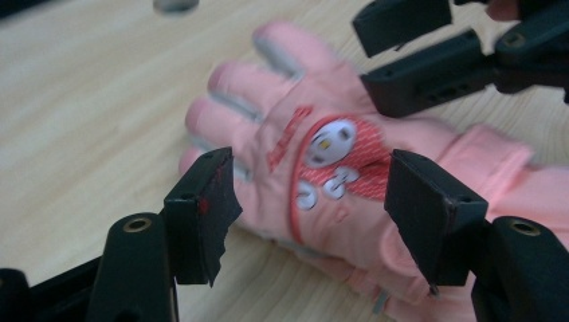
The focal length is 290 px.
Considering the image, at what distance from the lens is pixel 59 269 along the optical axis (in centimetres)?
17.1

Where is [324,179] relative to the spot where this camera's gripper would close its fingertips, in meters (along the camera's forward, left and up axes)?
(0.015, -0.008, 0.000)

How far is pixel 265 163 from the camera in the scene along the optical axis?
135 mm

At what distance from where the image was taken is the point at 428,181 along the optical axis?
0.07 metres

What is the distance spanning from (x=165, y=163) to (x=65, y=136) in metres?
0.08

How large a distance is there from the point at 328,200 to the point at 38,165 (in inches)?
8.28

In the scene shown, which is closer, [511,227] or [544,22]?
[511,227]

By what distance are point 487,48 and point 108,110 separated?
0.37 meters

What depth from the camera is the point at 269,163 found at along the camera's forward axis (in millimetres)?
134

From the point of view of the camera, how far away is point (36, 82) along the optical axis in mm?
247

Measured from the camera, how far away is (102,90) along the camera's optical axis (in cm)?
24.5

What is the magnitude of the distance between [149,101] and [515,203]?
0.25 metres

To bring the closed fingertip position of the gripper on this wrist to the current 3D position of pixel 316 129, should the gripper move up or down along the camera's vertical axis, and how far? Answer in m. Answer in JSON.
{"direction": "up", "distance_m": 0.021}

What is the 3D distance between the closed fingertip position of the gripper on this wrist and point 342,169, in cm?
2.1

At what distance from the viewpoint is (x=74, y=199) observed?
0.19 metres

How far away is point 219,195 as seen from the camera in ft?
0.27

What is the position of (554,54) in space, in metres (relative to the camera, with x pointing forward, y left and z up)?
(0.087, -0.081, 0.032)

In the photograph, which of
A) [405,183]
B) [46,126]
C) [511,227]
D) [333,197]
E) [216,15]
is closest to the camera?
[511,227]

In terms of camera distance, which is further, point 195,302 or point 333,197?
point 195,302

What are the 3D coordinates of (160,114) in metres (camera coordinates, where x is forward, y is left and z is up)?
(0.235, 0.100, 0.038)

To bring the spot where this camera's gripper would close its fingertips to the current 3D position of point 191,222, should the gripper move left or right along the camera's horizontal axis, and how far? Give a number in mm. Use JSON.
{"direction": "left", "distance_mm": 32}

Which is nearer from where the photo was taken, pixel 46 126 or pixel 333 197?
pixel 333 197

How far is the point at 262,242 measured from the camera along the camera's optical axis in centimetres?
18.5

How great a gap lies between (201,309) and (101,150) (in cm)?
13.8

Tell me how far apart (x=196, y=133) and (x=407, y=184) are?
12.0 cm

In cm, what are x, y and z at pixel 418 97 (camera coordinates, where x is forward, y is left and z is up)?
(11.0, -5.0, 2.4)

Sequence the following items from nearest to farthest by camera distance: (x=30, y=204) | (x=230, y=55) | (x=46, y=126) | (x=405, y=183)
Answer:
(x=405, y=183) < (x=30, y=204) < (x=46, y=126) < (x=230, y=55)
